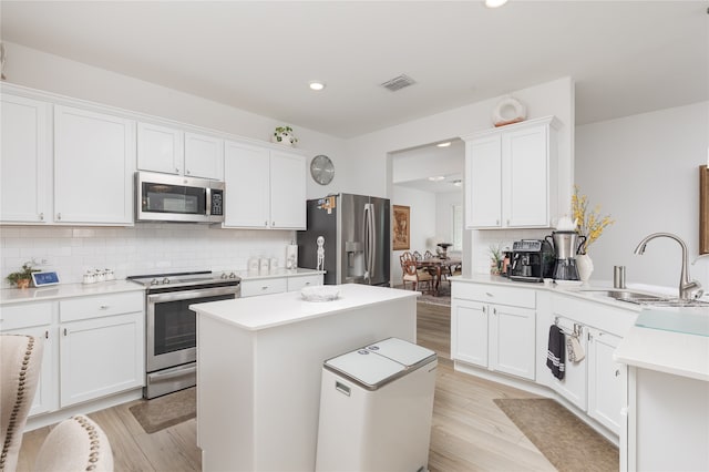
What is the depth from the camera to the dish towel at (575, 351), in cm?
245.7
